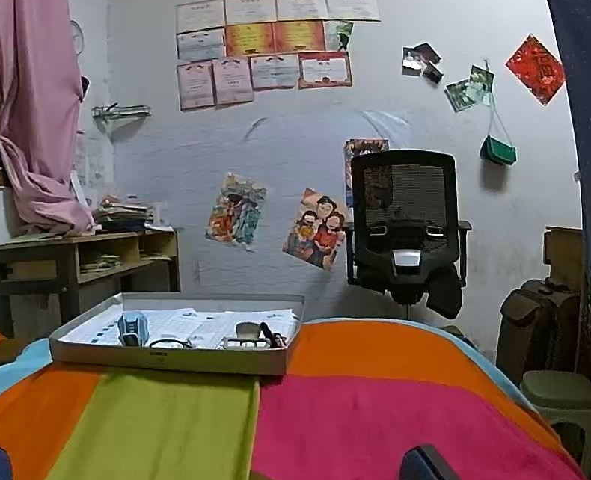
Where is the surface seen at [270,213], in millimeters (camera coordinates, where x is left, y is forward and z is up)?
(132, 2482, 143)

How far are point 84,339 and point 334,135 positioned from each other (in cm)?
202.0

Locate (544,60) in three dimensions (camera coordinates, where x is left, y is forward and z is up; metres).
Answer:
(-1.532, 2.333, 1.119)

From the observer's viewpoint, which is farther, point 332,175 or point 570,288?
point 332,175

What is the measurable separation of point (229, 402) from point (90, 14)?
8.480ft

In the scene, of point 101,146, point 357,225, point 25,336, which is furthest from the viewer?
point 101,146

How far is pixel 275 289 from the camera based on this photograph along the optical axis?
2496 mm

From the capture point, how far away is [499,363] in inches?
60.83

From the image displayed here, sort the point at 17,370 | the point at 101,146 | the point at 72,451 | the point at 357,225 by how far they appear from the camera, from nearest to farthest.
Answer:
1. the point at 72,451
2. the point at 17,370
3. the point at 357,225
4. the point at 101,146

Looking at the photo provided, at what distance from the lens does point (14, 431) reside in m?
0.45

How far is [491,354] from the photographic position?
7.783 feet

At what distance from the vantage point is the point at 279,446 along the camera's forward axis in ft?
1.49

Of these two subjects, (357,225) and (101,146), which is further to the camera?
(101,146)

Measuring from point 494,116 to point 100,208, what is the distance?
2130mm

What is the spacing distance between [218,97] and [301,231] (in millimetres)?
872

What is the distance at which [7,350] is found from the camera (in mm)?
902

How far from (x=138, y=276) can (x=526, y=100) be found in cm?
247.7

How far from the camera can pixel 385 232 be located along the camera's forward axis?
192.2 cm

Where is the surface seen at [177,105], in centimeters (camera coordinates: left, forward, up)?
(63.4, 248.4, 77.8)

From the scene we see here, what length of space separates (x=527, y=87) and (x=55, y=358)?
2695 mm

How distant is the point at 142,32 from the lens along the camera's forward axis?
8.117 ft

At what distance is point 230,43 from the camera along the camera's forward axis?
245.1 cm

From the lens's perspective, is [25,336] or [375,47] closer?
[25,336]
